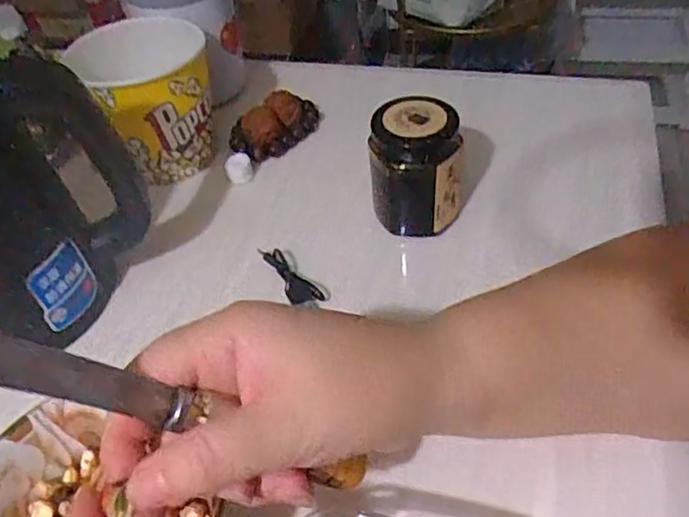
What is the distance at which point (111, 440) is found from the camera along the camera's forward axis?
0.230 meters

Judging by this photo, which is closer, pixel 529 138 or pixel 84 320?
pixel 84 320

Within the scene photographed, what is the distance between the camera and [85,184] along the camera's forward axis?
16.00 inches

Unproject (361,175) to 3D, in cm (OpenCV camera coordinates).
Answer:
(1.5, -7.1, 54.3)

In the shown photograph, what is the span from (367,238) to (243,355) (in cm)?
25.5

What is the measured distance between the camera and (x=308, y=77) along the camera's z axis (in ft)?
2.079

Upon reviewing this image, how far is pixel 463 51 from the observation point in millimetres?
1503

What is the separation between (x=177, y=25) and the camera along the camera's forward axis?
0.517 metres

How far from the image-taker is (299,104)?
57.9 cm

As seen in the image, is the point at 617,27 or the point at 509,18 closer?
the point at 509,18

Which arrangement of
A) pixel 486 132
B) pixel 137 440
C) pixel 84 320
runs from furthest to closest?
pixel 486 132, pixel 84 320, pixel 137 440

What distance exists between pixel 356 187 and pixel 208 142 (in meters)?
0.133

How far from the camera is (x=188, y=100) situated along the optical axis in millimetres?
500

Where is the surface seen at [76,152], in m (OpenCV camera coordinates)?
(-0.165, -0.065, 0.393)

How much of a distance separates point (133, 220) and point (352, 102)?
263 millimetres

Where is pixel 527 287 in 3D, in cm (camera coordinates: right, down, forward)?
(9.0, 1.4, 30.9)

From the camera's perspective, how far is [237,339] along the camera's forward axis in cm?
24.1

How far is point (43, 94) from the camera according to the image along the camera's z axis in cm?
36.7

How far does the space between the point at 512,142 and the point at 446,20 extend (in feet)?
2.825

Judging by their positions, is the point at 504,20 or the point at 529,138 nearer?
the point at 529,138

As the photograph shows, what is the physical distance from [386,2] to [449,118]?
1021 mm

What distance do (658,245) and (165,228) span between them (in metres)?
0.374

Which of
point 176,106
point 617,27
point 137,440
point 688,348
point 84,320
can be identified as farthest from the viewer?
point 617,27
